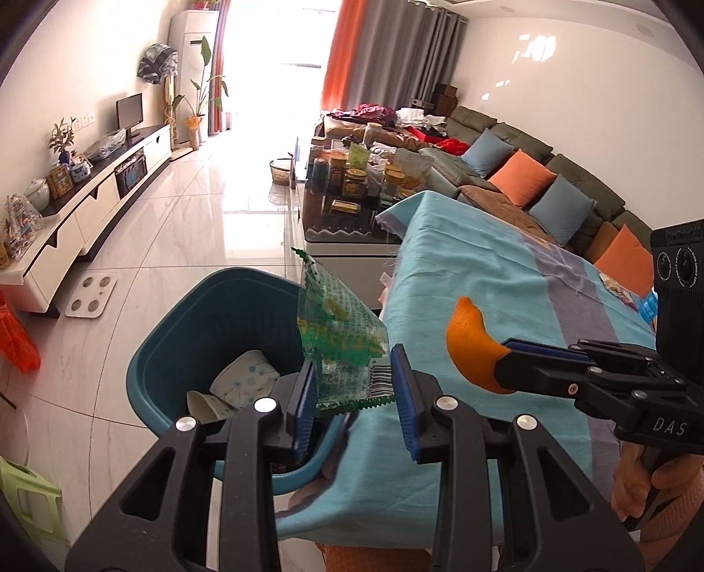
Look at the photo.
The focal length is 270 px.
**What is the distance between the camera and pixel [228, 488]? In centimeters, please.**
4.3

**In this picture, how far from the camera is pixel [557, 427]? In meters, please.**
0.153

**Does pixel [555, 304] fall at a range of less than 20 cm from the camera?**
no

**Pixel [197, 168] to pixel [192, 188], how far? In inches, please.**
17.8

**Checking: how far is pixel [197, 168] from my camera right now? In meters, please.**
2.009

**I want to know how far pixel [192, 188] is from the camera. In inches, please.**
68.3

